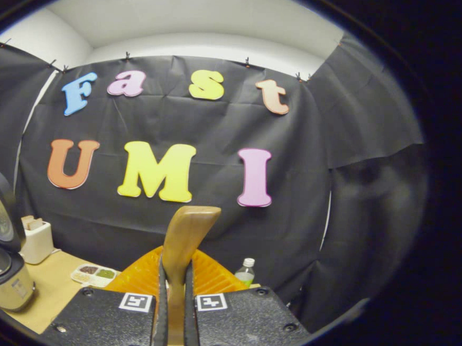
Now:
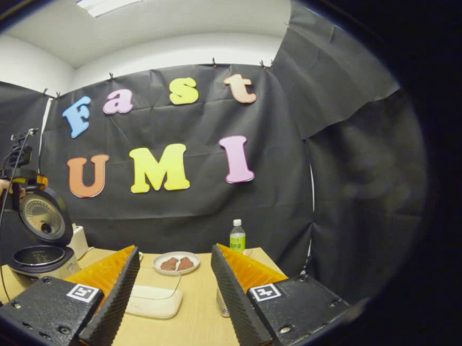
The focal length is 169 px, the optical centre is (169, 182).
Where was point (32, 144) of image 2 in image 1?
[21, 116]
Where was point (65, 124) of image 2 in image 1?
[62, 99]
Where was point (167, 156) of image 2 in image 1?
[171, 157]
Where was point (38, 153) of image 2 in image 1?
[24, 128]
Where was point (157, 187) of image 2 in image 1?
[150, 194]
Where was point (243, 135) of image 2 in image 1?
[268, 150]
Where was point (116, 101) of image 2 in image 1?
[125, 82]
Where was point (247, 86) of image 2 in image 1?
[280, 95]
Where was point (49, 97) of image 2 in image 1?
[55, 70]
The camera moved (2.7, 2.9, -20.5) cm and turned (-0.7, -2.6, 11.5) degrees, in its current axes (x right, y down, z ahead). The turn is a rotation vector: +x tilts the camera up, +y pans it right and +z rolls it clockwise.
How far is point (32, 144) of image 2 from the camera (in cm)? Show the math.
Match in image 1: (21, 116)
Lens distortion: too large to triangulate
Estimated depth ≈ 93.0 cm
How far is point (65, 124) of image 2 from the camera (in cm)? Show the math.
Match in image 1: (62, 99)
Lens distortion: too large to triangulate
Estimated depth ≈ 104.3 cm
